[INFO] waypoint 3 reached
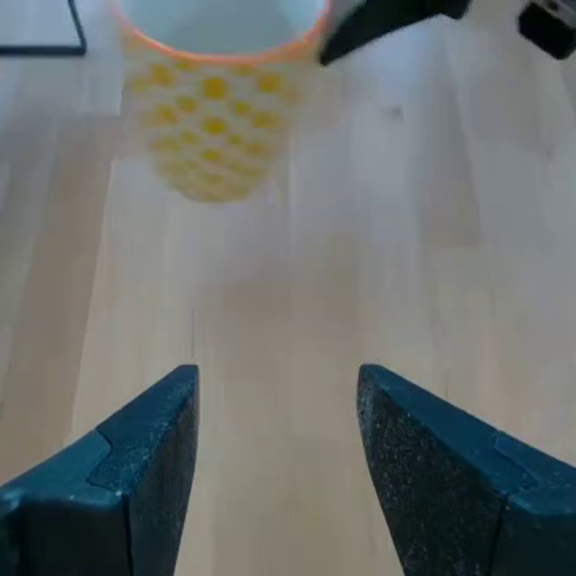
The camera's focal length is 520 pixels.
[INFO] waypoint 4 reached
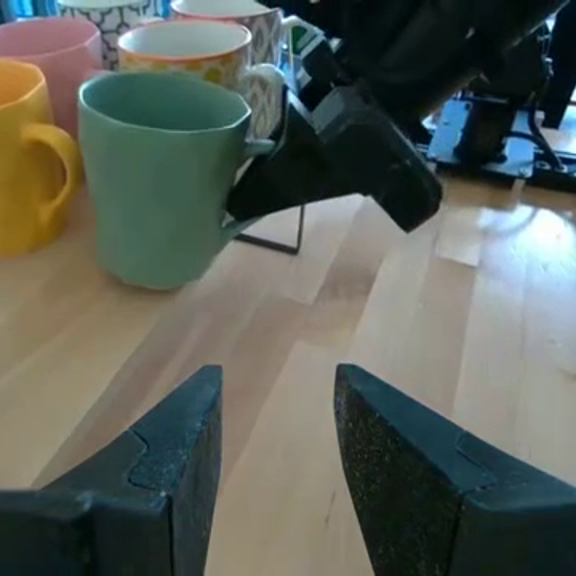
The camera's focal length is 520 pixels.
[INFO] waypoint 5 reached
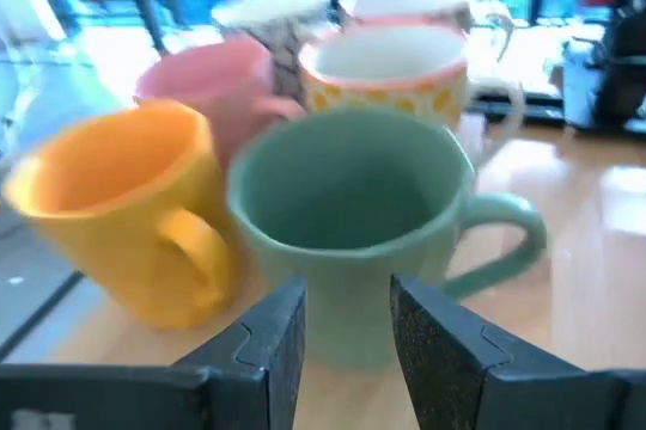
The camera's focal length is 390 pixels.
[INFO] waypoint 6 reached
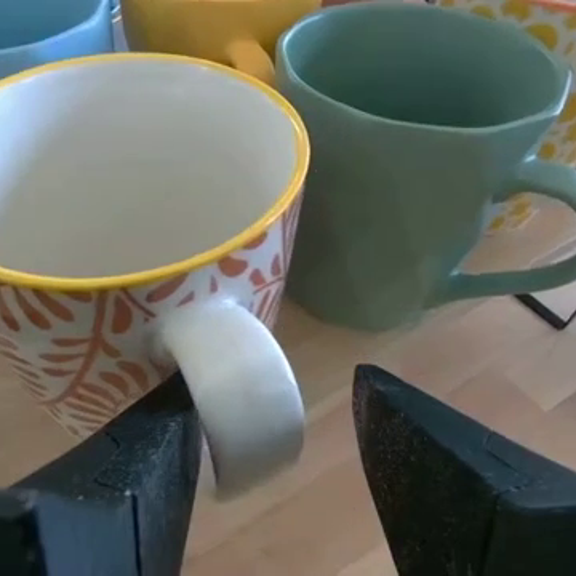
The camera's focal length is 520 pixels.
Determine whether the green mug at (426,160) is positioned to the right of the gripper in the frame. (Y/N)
Y
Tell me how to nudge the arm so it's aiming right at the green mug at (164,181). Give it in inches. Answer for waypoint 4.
Left 1.7 in / up 0.8 in
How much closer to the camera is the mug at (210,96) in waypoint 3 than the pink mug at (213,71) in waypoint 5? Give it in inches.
1.6 in
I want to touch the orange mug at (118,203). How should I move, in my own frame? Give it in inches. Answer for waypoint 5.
Left 3.2 in / up 0.5 in / forward 1.6 in
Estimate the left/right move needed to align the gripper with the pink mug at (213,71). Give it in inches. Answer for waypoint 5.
Left 2.9 in
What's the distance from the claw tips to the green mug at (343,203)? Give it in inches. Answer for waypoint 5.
3.1 in
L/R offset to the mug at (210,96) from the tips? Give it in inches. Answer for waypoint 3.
Left 0.7 in
